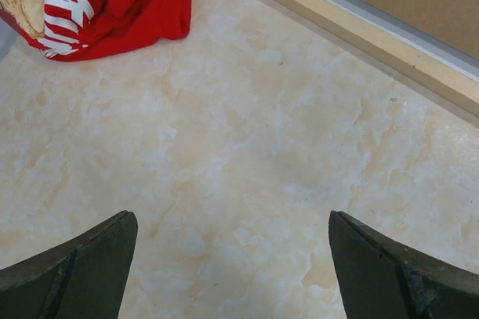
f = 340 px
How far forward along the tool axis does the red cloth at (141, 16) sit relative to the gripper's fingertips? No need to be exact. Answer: 0.27 m
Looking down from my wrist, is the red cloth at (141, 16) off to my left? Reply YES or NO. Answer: YES
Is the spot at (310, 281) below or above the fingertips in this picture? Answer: below
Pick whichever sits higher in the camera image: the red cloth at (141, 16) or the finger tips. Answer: the red cloth at (141, 16)
